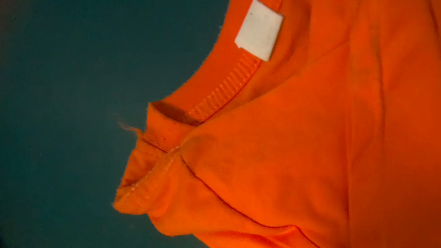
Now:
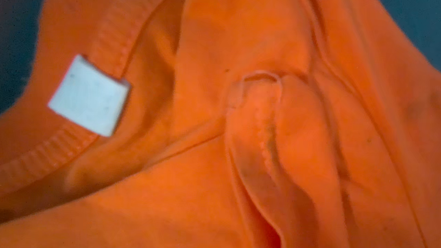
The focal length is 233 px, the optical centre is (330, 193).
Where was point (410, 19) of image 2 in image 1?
out of view
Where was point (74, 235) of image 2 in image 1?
[250, 123]
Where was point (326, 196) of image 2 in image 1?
[429, 82]
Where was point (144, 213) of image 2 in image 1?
[289, 107]
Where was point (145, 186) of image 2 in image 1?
[289, 87]
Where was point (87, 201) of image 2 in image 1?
[256, 99]
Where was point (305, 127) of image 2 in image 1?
[408, 21]
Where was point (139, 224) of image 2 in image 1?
[286, 115]
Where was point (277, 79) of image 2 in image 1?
out of view
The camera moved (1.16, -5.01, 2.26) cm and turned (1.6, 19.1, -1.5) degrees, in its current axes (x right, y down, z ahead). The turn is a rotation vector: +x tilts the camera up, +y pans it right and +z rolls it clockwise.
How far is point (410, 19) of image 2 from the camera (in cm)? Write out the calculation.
Same point in image 1: out of view, so can't triangulate
Estimated depth ~ 13.1 cm
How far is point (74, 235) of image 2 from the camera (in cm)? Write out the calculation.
Same point in image 1: (250, 123)
Lens distortion: small, but non-square pixels can throw off triangulation
Estimated depth ~ 8.7 cm
